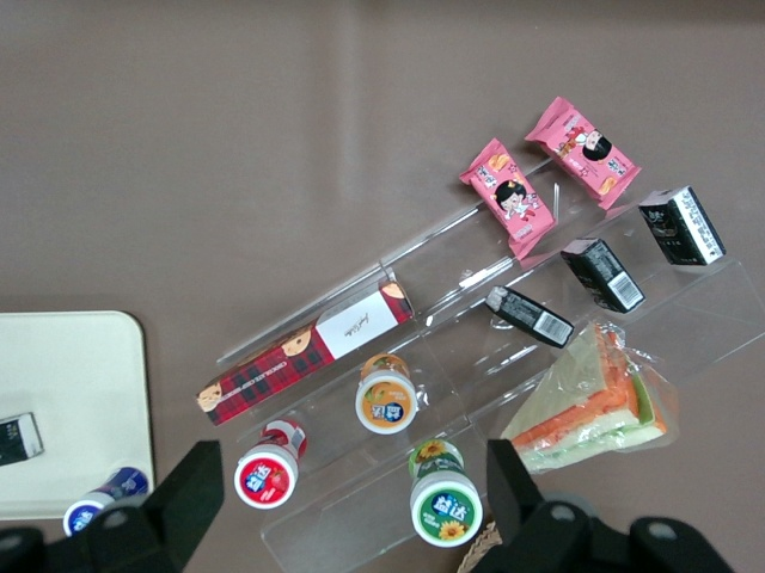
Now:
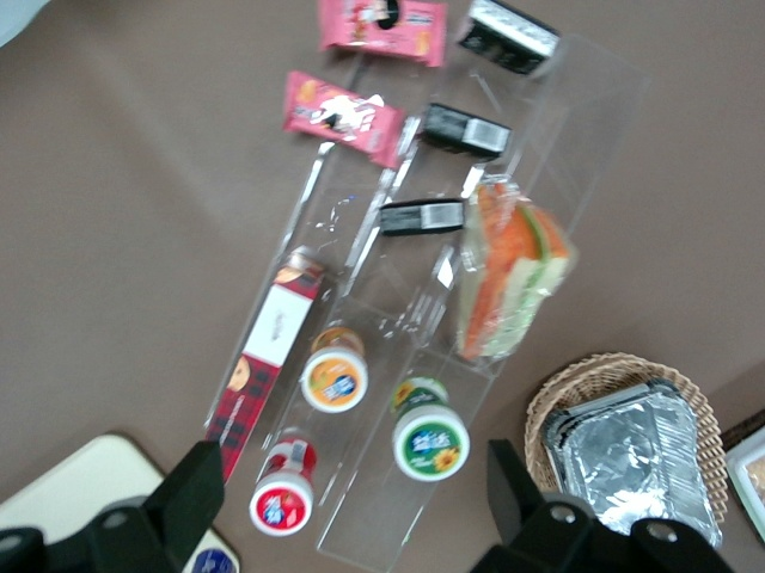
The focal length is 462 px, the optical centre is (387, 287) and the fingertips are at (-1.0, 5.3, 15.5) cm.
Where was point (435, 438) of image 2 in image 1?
[455, 508]
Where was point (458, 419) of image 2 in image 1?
[480, 503]
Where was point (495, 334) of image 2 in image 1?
[542, 450]
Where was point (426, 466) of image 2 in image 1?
[432, 526]
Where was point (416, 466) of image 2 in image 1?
[424, 521]
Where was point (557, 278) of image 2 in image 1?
[643, 442]
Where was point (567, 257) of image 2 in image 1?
[664, 432]
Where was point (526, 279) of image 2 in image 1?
[613, 427]
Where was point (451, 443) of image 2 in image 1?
[464, 520]
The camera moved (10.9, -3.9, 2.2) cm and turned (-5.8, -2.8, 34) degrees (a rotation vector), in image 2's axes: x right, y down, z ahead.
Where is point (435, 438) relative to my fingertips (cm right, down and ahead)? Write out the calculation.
Match in image 1: (455, 508)
Lens distortion: small
Without the rotation = (455, 508) rotated by (5.8, 2.8, -34) degrees = (571, 379)
Shift in x = 571 - 435 = 136 px
Pixels from centre = 571 - 387 = 184 px
Depth = (focal length * move right - pixels from centre * move ahead) / shift = (462 * 10.9 - 184 * 2.2) / 136 = (5035.8 - 404.8) / 136 = 4631 / 136 = 34.1 cm
Right of the camera ~ 3.6 cm
Down from the camera ~ 11.3 cm
Offset = (right, down, depth) - fingertips = (3.6, 11.3, 34.1) - (-1.0, 5.3, 15.5) = (4.6, 6.0, 18.6) cm
Would the fingertips close on that exact spot? no
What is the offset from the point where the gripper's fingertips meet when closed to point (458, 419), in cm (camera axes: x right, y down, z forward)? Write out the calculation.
Match in image 1: (480, 503)
Lens distortion: small
Without the rotation = (480, 503) rotated by (5.8, 2.8, -34) degrees = (589, 362)
Shift in x = 589 - 458 = 131 px
Pixels from centre = 589 - 387 = 202 px
Depth = (focal length * move right - pixels from centre * move ahead) / shift = (462 * 10.9 - 202 * 2.2) / 131 = (5035.8 - 444.4) / 131 = 4591.4 / 131 = 35.0 cm
Right of the camera = (x - centre x) * depth / focal length = (458 - 387) * 35.0 / 462 = 5.4 cm
Down from the camera = (y - centre y) * depth / focal length = (419 - 287) * 35.0 / 462 = 10.0 cm
Offset = (right, down, depth) - fingertips = (5.4, 10.0, 35.0) - (-1.0, 5.3, 15.5) = (6.4, 4.7, 19.5) cm
Would the fingertips close on that exact spot? no
